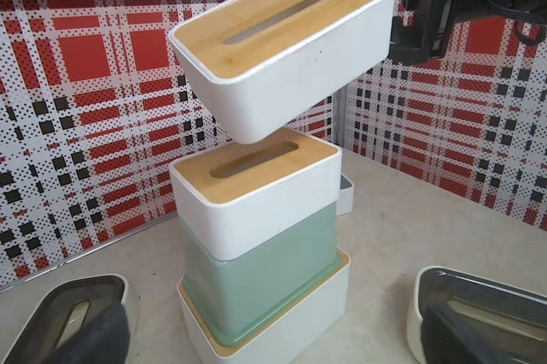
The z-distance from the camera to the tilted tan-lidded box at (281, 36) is 23.9 centimetres.
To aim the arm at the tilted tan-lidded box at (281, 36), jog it 0.6 centimetres to the right and 5.4 centimetres up.
